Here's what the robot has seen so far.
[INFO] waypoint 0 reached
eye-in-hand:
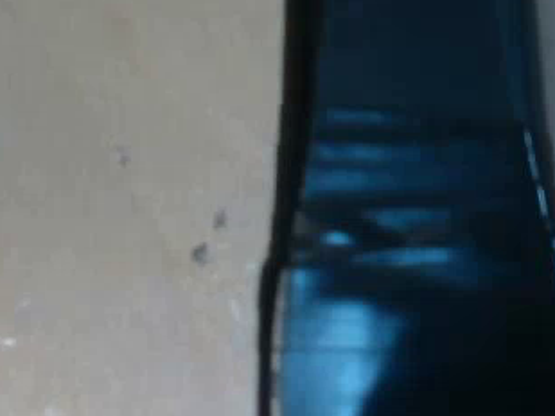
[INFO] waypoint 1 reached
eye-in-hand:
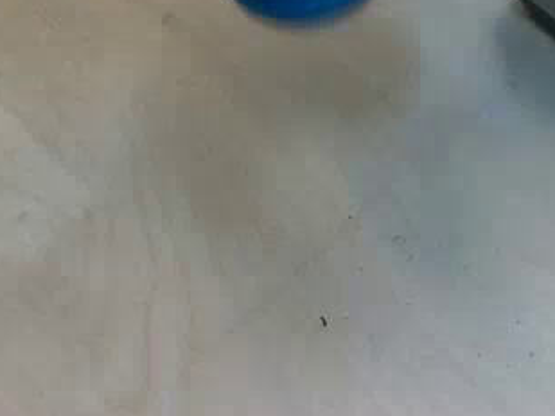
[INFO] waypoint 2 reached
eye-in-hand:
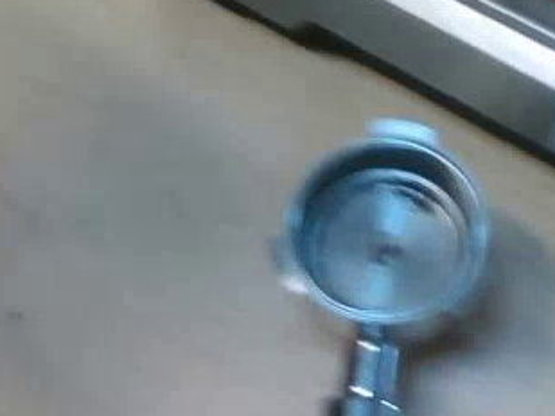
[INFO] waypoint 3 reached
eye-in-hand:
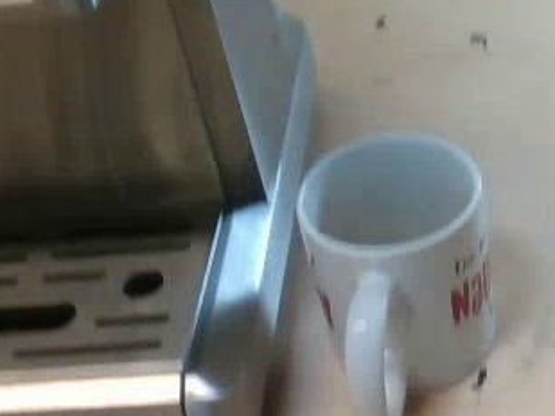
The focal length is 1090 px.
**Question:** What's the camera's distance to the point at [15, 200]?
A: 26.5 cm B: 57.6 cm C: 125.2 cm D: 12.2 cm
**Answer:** B

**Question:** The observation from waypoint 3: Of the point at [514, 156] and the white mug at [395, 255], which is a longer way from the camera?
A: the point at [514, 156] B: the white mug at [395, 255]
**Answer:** A

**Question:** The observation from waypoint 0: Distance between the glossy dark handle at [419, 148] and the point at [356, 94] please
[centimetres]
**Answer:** 0.8 cm

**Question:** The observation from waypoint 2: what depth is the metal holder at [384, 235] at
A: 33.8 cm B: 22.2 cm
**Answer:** A

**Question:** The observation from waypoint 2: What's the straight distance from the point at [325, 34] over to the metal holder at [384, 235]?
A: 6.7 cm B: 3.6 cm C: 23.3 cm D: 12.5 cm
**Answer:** D

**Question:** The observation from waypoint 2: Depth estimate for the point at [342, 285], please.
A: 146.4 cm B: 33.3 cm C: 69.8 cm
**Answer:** B

